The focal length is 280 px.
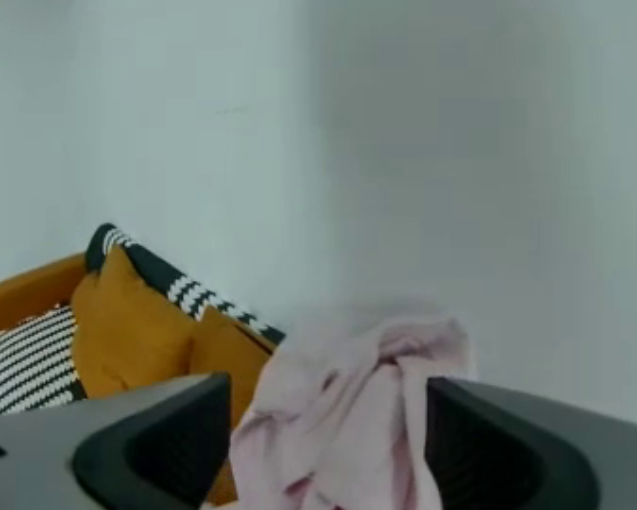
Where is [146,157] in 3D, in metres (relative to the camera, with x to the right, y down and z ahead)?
(-0.437, -0.244, 0.639)

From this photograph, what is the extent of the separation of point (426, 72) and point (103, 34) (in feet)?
3.557

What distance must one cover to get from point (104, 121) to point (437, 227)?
1.056m

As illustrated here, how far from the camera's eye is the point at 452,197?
251 millimetres

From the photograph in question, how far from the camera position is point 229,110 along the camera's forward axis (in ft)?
1.352

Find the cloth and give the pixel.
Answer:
(348, 475)

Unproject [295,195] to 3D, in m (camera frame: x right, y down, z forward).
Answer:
(-0.031, -0.080, 0.379)

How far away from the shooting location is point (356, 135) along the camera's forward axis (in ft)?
0.962

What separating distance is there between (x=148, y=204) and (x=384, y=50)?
0.700m

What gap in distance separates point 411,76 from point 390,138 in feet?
0.210

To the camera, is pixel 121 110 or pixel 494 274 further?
pixel 121 110

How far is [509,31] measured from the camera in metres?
0.166

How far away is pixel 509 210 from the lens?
22.1cm

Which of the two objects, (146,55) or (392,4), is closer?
(392,4)

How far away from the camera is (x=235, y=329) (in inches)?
16.28

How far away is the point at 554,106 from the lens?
0.554ft

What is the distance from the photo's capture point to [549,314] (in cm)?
22.3

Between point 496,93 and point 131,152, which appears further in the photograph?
point 131,152
